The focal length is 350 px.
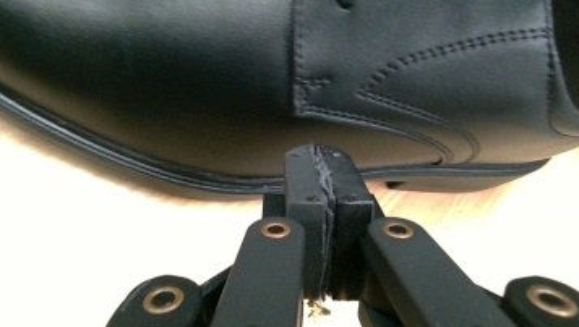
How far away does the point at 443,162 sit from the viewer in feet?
0.55

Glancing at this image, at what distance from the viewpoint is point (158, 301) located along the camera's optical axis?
5.8 cm

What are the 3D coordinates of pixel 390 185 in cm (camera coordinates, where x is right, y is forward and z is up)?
(5.1, 18.0, -1.1)

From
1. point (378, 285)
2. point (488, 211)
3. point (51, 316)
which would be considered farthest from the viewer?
point (488, 211)

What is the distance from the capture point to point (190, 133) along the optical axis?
133 millimetres

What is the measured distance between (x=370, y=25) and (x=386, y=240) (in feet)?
0.27

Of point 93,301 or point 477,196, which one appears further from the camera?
point 477,196

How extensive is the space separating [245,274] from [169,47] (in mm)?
86

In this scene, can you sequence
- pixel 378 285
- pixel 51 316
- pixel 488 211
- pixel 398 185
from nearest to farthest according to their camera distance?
pixel 378 285 → pixel 51 316 → pixel 398 185 → pixel 488 211

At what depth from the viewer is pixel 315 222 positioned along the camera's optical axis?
82mm

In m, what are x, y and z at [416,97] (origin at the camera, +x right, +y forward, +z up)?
(0.048, 0.135, 0.025)

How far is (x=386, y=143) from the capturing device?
5.78 inches

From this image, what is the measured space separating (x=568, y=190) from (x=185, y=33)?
0.26 metres

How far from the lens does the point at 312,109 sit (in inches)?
5.16

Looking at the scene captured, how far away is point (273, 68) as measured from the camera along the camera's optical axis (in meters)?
0.12

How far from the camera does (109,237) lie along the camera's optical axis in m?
0.13

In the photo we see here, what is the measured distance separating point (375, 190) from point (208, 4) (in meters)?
0.11

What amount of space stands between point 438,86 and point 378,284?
88 mm

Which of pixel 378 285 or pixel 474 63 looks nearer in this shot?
pixel 378 285

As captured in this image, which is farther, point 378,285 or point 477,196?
point 477,196

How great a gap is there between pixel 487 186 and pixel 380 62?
0.378 feet

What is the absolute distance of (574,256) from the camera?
0.22 meters

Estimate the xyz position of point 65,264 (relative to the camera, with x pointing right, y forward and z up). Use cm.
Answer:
(-7.9, 12.0, -3.6)
